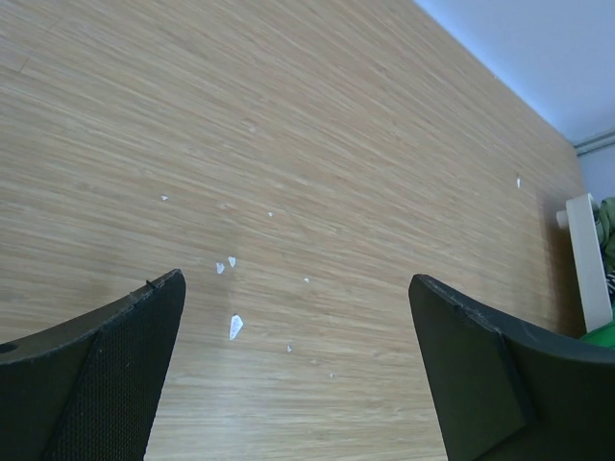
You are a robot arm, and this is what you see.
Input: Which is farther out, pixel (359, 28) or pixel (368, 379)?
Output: pixel (359, 28)
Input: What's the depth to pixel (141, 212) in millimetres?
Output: 237 millimetres
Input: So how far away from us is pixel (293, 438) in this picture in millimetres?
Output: 261 millimetres
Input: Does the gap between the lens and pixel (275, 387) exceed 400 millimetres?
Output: no
